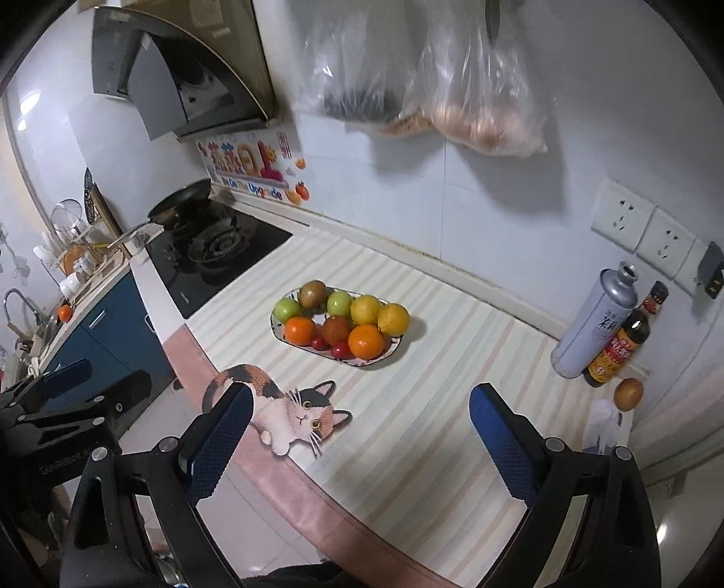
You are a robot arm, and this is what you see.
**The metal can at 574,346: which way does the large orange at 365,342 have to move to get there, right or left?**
Right

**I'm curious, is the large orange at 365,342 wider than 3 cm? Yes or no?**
Yes

